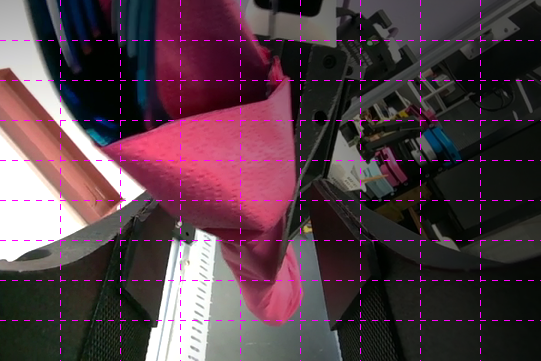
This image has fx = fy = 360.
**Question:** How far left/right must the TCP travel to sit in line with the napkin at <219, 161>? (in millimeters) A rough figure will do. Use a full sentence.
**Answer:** The TCP must translate sideways to align with the napkin at <219, 161>, by 5 mm to the left.

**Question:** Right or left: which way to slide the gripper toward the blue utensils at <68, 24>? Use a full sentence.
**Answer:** To bring the tool in line with the blue utensils at <68, 24>, nudge it left.

